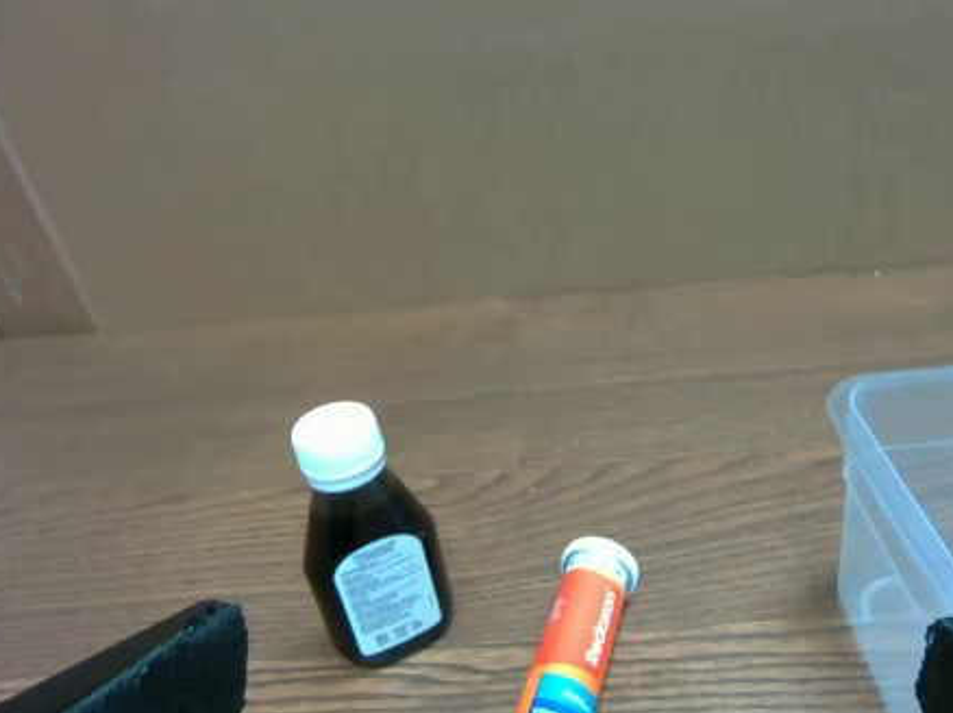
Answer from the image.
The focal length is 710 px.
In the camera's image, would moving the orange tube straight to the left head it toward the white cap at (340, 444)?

yes

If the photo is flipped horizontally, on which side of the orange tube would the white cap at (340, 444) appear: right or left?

right

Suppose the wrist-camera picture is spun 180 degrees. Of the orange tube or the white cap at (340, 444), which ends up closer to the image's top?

the orange tube

